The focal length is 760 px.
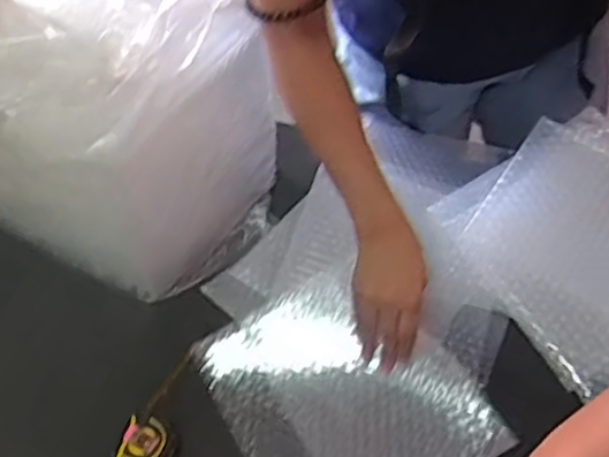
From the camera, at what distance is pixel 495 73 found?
3.131 feet

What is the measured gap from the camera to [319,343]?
77.8cm

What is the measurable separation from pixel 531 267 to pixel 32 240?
0.577 meters

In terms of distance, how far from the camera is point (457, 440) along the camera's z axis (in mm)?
721

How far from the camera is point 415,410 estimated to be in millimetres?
747

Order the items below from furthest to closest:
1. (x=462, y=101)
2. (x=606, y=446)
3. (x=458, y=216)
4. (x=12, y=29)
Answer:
(x=462, y=101) → (x=458, y=216) → (x=12, y=29) → (x=606, y=446)

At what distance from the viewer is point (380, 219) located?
2.431ft

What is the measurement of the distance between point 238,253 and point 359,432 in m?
0.258

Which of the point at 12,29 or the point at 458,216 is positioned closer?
the point at 12,29

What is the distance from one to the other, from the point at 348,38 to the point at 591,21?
0.278 meters

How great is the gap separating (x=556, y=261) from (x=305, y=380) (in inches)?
11.46

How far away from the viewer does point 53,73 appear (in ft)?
2.257

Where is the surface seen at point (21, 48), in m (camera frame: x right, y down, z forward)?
(-0.254, -0.161, 0.680)

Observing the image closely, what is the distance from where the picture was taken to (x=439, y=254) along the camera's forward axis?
2.695 ft

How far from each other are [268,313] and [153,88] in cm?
25.9

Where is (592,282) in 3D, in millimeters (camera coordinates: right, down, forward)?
(297, 56, 798)

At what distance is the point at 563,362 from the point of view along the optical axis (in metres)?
0.771

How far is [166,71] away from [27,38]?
127mm

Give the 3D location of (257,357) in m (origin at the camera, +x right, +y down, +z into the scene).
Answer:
(-0.048, 0.131, 0.776)

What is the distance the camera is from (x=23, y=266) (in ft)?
2.737

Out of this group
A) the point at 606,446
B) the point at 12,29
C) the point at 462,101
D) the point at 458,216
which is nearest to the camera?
the point at 606,446

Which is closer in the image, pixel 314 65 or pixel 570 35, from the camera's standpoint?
pixel 314 65
